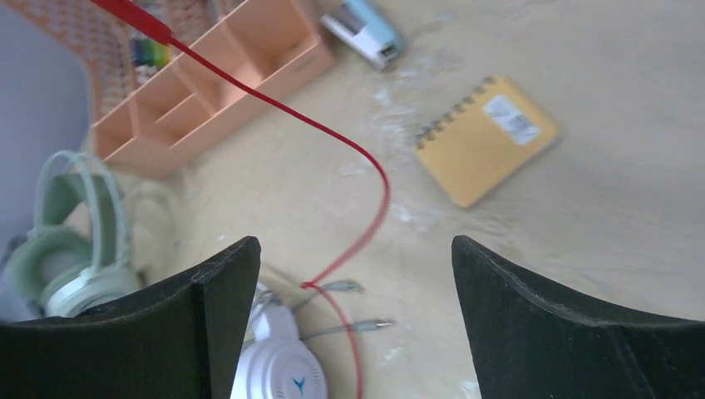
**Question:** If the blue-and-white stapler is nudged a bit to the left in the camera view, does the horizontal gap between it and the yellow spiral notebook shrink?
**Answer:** no

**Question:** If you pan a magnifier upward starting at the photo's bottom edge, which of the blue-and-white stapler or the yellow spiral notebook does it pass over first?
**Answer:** the yellow spiral notebook

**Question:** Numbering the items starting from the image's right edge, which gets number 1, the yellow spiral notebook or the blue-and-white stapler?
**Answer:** the yellow spiral notebook

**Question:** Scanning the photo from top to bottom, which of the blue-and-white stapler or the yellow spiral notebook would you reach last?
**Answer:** the yellow spiral notebook

